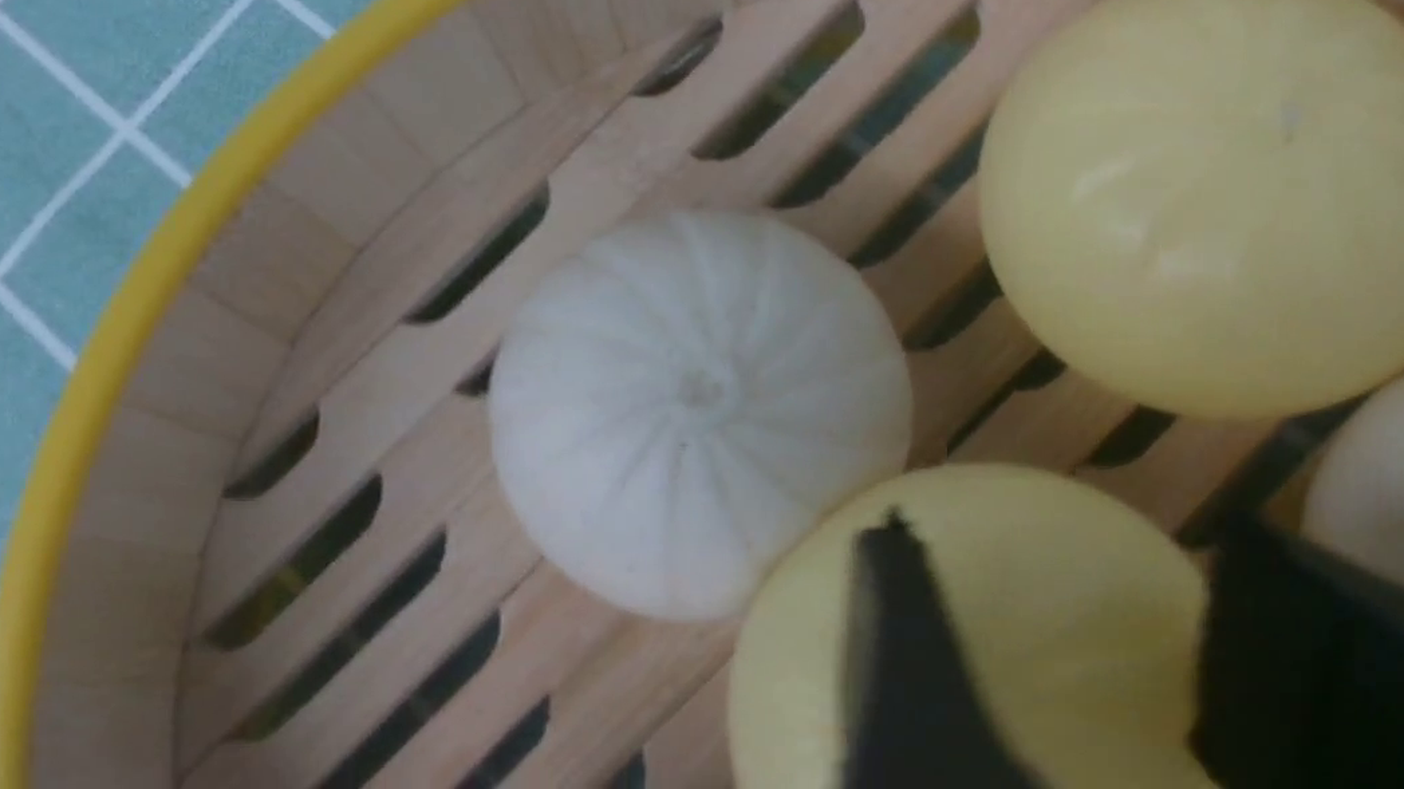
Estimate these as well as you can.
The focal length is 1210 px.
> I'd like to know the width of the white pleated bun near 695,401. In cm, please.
5.2 cm.
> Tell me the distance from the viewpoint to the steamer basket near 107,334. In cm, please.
15.3 cm.
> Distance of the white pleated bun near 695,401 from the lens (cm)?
14.1 cm.
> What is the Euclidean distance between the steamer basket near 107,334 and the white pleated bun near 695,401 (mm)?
74 mm.
